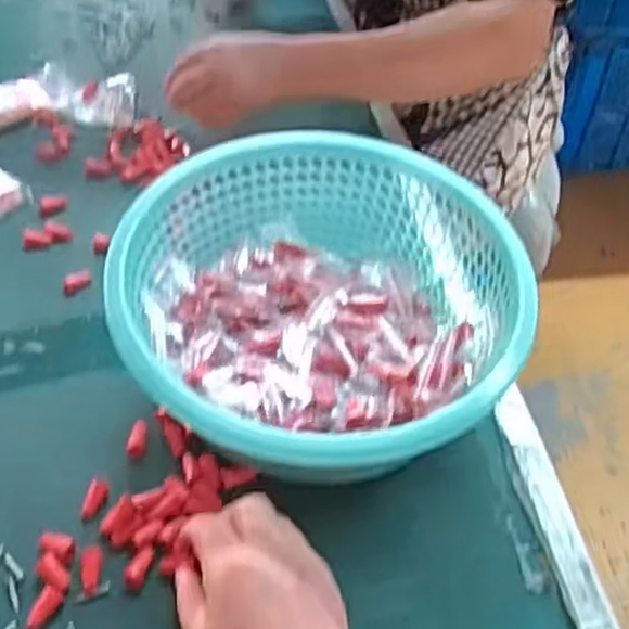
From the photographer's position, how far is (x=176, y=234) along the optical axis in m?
0.601

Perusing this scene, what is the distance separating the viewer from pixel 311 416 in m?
0.511

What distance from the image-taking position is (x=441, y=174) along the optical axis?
60.8cm

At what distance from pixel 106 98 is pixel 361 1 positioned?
0.369 meters

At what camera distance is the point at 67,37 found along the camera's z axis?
0.937 meters

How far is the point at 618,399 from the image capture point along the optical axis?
160.9 cm

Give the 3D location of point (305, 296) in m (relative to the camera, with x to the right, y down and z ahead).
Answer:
(-0.006, -0.013, 0.580)

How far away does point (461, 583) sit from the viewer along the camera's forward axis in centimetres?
51.0

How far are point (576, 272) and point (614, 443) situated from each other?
1.457 feet

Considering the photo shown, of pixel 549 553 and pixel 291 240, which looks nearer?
pixel 549 553

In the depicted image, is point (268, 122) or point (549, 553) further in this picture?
point (268, 122)

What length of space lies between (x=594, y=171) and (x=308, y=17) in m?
1.122

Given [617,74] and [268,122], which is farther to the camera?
[617,74]

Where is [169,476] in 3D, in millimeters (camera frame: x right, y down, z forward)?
(-95, 106, 546)

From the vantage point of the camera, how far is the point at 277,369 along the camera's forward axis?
53.1 centimetres

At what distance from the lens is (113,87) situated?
84.3cm

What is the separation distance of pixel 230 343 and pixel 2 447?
0.170m

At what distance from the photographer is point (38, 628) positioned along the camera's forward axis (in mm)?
478

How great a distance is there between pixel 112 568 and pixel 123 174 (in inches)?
15.32

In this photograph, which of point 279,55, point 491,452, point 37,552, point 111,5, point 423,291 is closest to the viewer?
point 37,552

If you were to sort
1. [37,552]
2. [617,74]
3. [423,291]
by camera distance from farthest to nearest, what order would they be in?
1. [617,74]
2. [423,291]
3. [37,552]

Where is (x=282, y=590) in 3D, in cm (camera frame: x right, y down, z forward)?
(-1.6, 14.2, 43.0)

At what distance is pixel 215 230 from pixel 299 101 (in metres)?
0.229
